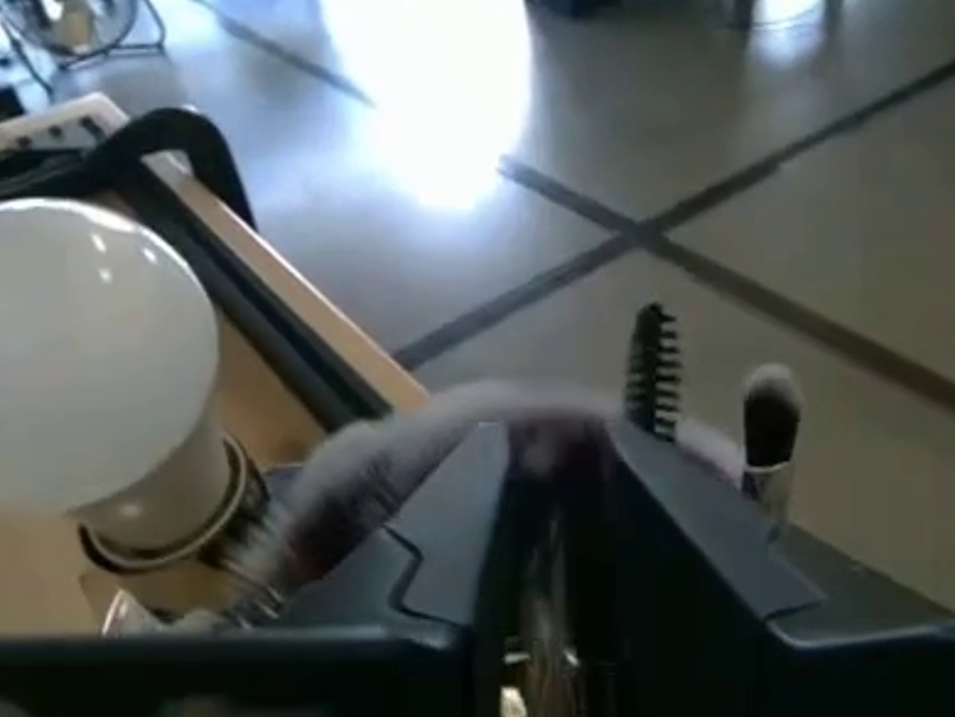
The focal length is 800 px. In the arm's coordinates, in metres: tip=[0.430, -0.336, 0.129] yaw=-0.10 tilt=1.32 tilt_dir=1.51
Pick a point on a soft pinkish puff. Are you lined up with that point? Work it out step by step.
Soft pinkish puff: pixel (389, 462)
Spot straight below the gripper: (571, 464)
Offset right in the image ≈ -0.025 m
Offset up in the image ≈ 0.003 m
Image right, in the arm's axes = (cos(yaw), sin(yaw)) = (cos(-0.10), sin(-0.10)) = (0.995, -0.100)
Image up, in the arm's axes = (-sin(yaw), cos(yaw)) = (0.100, 0.995)
Move = offset right × image right + offset up × image up = -0.025 × (0.995, -0.100) + 0.003 × (0.100, 0.995) = (-0.025, 0.005) m
New position = tip + move = (0.430, -0.336) + (-0.025, 0.005) = (0.405, -0.331) m
Distance to move = √((-0.025)² + 0.005²) = 0.025 m
Lined up (within 0.02 m)? 0.025 ≥ 0.02, so no
